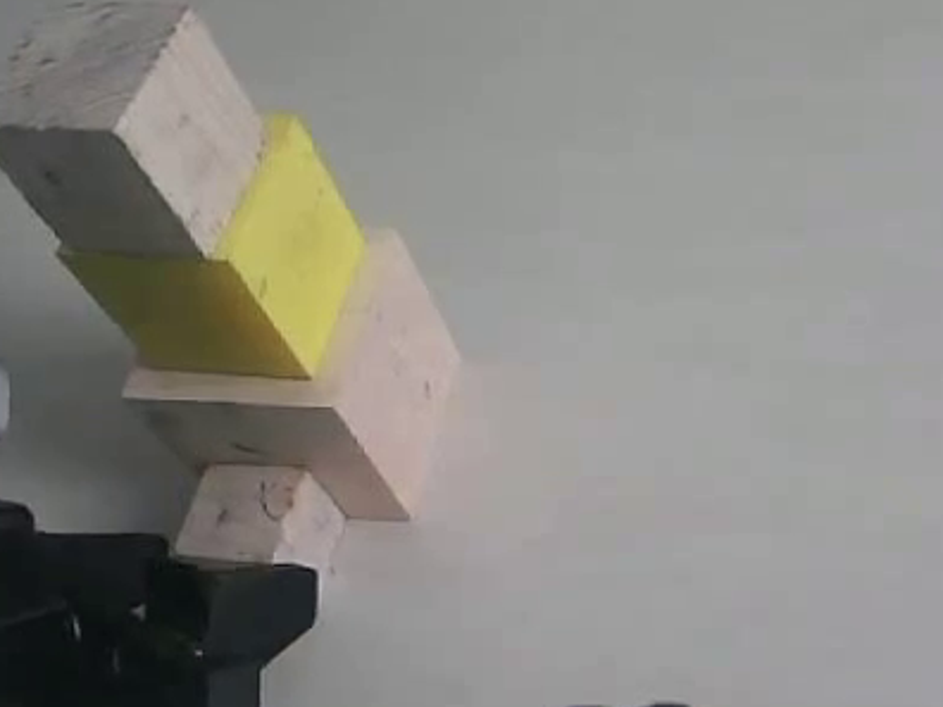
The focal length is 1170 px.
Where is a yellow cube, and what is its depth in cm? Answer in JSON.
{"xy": [253, 310], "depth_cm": 35.8}
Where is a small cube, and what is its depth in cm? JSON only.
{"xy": [122, 122], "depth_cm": 30.3}
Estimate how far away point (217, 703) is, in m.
0.334
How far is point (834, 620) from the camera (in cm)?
39.3
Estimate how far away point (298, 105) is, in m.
0.598
